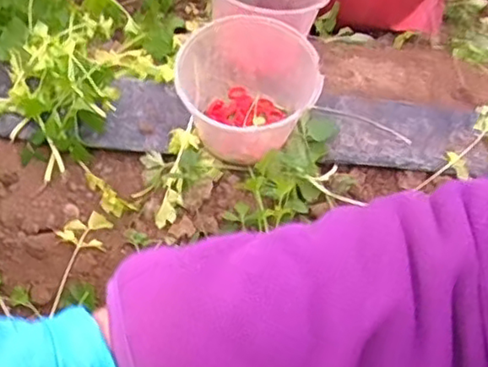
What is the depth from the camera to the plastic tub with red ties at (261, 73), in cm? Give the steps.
Opposite edges: (248, 15), (248, 165)
Real size parallel to the image plane: about 17.9 cm
Apparent size = 165 - 15 = 150 px
Focal length: about 640 px
Distance from the camera = focal length * real size / apparent size = 640 * 17.9 / 150 = 76.4 cm
